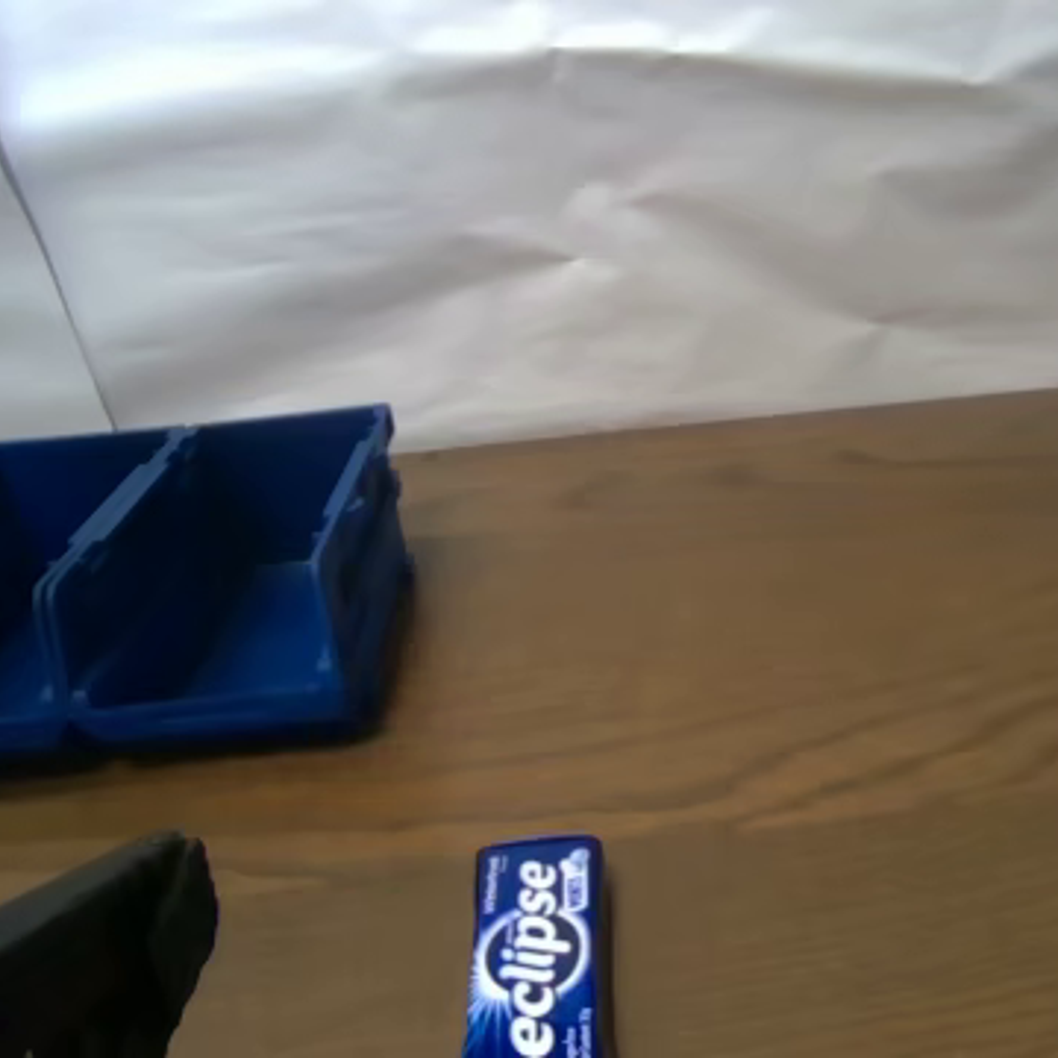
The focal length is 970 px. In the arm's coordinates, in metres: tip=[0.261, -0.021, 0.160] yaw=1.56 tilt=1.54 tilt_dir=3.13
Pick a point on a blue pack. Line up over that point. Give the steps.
Blue pack: pixel (539, 953)
Spot straight below the gripper: below the picture
Offset right in the picture ≈ -0.049 m
Offset up in the picture ≈ 0.097 m
Picture right, in the arm's axes = (cos(yaw), sin(yaw)) = (cos(1.56), sin(1.56)) = (0.011, 1.000)
Picture up, in the arm's axes = (-sin(yaw), cos(yaw)) = (-1.000, 0.011)
Move = offset right * picture right + offset up * picture up = -0.049 * (0.011, 1.000) + 0.097 * (-1.000, 0.011) = (-0.098, -0.048) m
Target = tip + move = (0.261, -0.021) + (-0.098, -0.048) = (0.163, -0.069) m
Distance to move = sqrt((-0.098)^2 + (-0.048)^2) = 0.109 m
Lined up before moving (within 0.02 m)? 0.109 >= 0.02, so no
